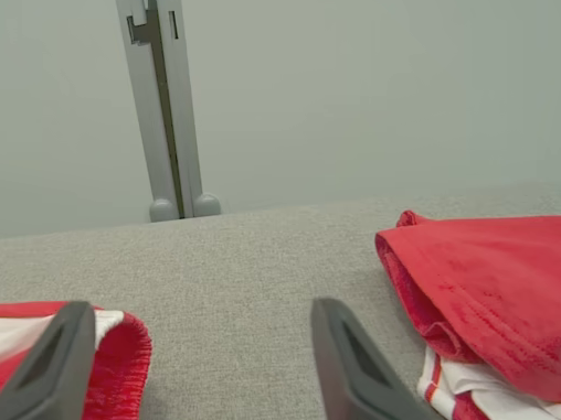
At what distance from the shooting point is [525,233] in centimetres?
33.8

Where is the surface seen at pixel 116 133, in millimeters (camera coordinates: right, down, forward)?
(-239, -112, 790)

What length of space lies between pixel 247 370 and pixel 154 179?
1.946 feet

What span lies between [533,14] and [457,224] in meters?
0.560

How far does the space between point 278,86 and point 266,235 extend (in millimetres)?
406

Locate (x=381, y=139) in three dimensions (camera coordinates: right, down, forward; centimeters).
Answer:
(14.0, -9.8, 83.2)

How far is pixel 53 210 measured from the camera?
32.27 inches

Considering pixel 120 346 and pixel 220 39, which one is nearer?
pixel 120 346

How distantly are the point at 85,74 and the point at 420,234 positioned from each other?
23.01 inches

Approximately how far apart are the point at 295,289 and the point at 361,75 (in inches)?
20.21

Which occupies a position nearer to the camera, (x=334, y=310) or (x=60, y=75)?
(x=334, y=310)

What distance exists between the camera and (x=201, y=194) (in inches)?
32.93

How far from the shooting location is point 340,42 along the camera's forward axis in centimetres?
77.3

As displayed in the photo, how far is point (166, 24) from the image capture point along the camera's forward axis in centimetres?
74.0

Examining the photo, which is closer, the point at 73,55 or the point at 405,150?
the point at 73,55

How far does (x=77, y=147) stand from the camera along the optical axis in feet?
2.589

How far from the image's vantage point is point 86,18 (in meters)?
0.725

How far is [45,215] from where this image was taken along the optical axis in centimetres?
82.0

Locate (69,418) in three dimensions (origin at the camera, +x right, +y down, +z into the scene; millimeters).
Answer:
(-34, 34, 82)

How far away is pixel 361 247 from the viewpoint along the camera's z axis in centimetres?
39.3

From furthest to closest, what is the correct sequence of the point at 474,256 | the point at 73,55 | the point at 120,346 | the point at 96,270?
1. the point at 73,55
2. the point at 96,270
3. the point at 474,256
4. the point at 120,346

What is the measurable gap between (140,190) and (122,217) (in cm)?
5.5

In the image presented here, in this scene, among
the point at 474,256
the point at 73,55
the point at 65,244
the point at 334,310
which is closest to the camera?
the point at 334,310
